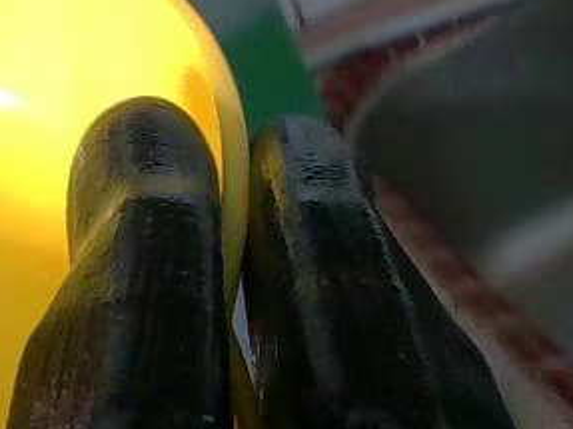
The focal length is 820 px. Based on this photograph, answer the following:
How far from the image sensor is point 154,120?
9.0 cm

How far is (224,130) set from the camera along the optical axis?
0.10 m

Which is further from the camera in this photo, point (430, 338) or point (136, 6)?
point (136, 6)

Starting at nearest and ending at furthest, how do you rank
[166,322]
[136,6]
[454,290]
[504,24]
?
[166,322] → [136,6] → [454,290] → [504,24]

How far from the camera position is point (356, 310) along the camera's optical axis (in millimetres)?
69

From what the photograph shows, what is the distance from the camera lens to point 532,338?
0.25 m

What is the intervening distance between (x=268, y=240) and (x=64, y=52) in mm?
70

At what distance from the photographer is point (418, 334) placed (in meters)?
0.07

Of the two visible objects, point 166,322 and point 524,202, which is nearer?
point 166,322

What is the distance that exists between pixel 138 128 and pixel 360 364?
0.04 metres

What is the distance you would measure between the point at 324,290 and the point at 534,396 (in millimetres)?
172

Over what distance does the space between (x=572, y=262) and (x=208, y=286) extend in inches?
16.81

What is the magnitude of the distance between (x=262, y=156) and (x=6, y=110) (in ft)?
0.23

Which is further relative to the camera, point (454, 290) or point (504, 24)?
point (504, 24)

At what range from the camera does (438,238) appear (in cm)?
30.1

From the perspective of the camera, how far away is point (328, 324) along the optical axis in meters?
0.07

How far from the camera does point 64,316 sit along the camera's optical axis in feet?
0.22

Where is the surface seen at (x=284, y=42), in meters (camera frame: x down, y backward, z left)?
(-0.064, -0.299, 0.001)

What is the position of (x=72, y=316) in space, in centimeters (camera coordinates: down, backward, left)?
(0.8, -6.6, 1.8)

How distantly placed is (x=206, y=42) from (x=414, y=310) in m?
0.05

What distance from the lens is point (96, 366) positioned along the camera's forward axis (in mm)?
62

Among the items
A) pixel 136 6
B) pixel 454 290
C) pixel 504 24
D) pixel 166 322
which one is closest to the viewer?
pixel 166 322

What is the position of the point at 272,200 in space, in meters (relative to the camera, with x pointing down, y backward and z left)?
(-0.002, -0.084, 0.002)
